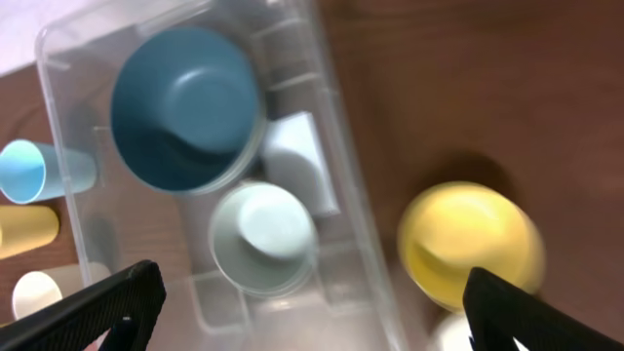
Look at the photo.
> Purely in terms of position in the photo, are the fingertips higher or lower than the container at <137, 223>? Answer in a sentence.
In the photo, the fingertips appear lower than the container at <137, 223>.
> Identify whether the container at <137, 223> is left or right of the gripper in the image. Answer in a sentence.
For the container at <137, 223>, it's left.
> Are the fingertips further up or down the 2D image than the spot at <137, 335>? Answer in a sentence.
In the 2D image, the fingertips appear further up.
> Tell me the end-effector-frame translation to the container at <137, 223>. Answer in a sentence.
You'd move 24.4 cm left, 17.7 cm down and 30.2 cm forward.
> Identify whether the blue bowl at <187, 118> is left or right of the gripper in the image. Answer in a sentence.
For the blue bowl at <187, 118>, it's left.
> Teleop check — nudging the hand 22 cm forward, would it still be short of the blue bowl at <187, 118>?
yep
